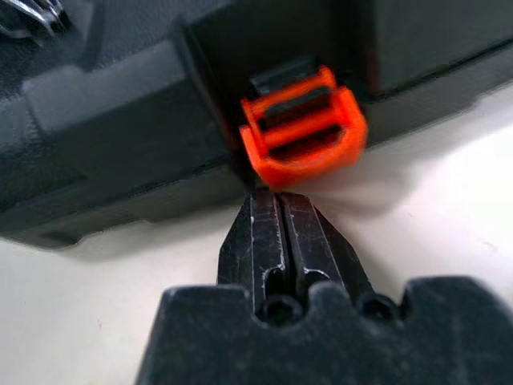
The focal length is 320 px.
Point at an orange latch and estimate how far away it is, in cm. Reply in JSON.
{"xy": [305, 131], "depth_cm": 7.8}
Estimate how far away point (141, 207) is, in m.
0.097
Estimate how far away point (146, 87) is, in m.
0.062
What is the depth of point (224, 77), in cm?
7.4
